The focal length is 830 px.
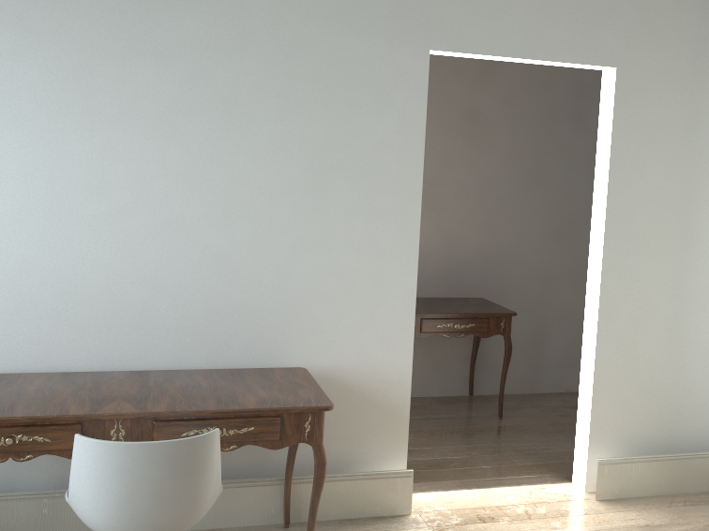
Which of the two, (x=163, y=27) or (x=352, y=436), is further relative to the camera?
(x=352, y=436)

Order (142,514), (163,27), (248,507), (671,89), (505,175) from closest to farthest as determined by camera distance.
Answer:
(142,514) → (163,27) → (248,507) → (671,89) → (505,175)

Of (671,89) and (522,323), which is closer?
(671,89)

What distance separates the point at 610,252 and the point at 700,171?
602mm

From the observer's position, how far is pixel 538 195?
17.9 ft

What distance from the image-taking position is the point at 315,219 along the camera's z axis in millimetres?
3464

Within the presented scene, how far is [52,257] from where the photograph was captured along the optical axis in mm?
3233

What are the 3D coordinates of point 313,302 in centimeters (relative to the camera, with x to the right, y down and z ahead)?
(-17, 16, 351)

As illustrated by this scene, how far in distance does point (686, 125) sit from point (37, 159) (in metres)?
2.85

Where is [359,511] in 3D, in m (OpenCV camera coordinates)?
(0.02, 1.05, 3.59)

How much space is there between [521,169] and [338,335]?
93.9 inches

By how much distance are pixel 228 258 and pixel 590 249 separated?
1.72 metres

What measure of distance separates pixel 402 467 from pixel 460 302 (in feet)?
5.68

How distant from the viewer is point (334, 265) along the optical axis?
11.5 ft

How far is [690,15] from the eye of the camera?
3771 mm

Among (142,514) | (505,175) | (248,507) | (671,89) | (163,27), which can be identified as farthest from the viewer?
(505,175)

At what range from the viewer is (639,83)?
3752mm

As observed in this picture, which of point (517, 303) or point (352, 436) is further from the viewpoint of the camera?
point (517, 303)

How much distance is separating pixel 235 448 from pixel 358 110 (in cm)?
145

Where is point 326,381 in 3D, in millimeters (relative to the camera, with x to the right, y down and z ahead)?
(-116, 494, 3571)

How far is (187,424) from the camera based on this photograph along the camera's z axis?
2.81 m

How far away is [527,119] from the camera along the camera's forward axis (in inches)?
212

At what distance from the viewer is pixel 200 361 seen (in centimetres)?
343
